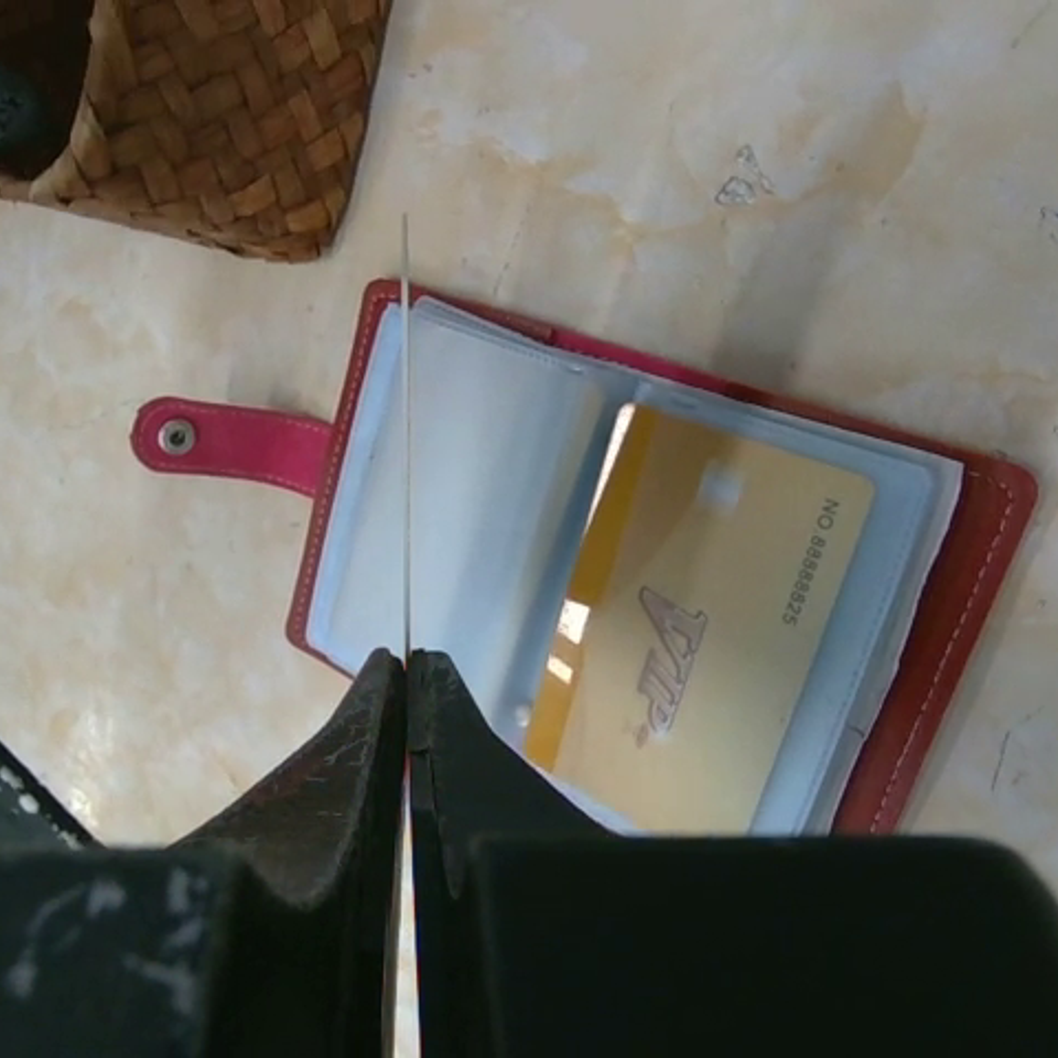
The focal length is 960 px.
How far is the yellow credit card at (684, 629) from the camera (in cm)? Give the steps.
Physical size ~ 5.2 cm
Edge pixels: (568, 592), (807, 669)
Size in the image = sqrt((807 - 568)**2 + (669 - 592)**2) = 251 px
Depth = focal length * physical size / size in the image = 960 * 5.2 / 251 = 19.9 cm
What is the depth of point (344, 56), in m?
0.234
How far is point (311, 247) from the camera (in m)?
0.251
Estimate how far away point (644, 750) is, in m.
0.202
